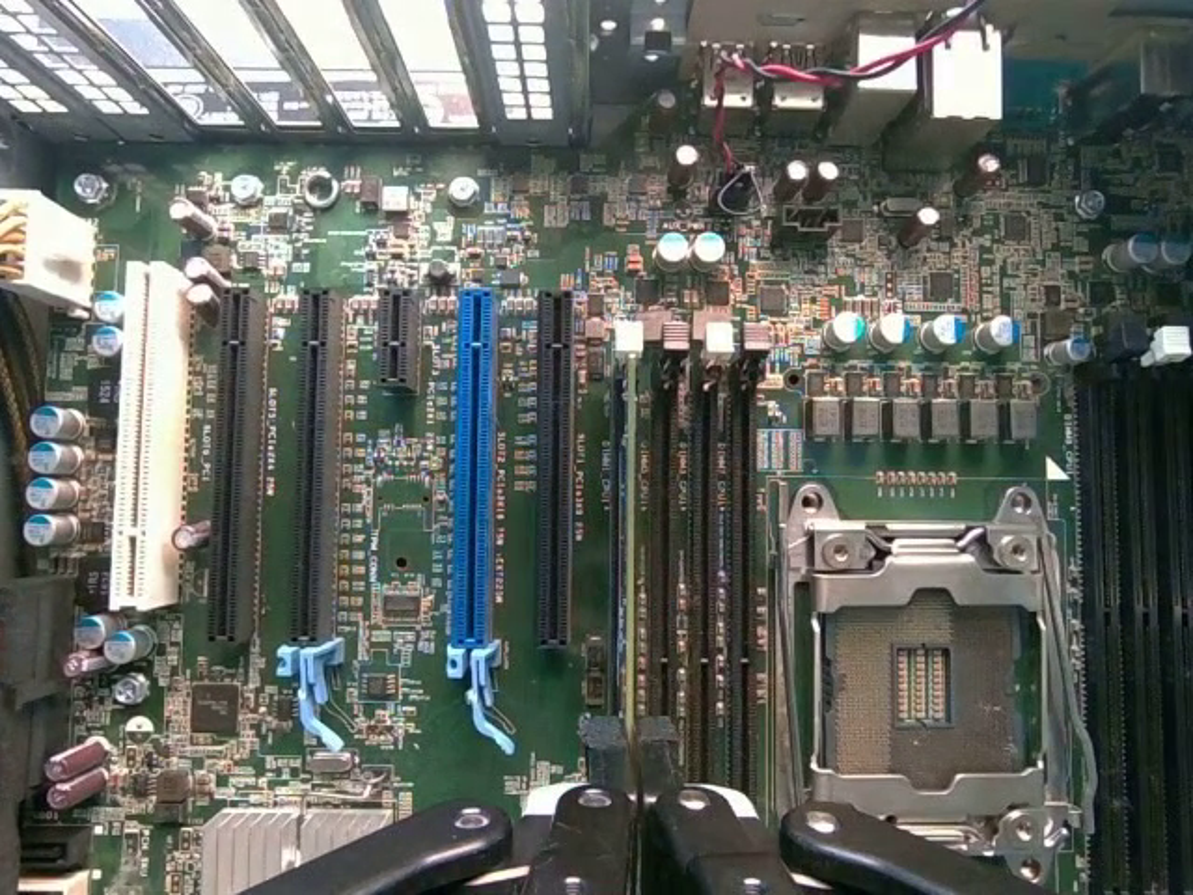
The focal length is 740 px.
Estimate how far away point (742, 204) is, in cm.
19.2
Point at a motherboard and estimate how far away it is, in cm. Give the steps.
Pixel: (478, 452)
Edge pixels: (46, 503), (1080, 517)
Apparent span = √((1080 − 46)² + (517 − 503)²) = 1034 px
Physical span ≈ 26.9 cm
Depth = focal length × physical span ÷ apparent span = 740 × 26.9 ÷ 1034 = 19.3 cm
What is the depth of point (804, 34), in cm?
17.9
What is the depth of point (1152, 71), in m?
0.178
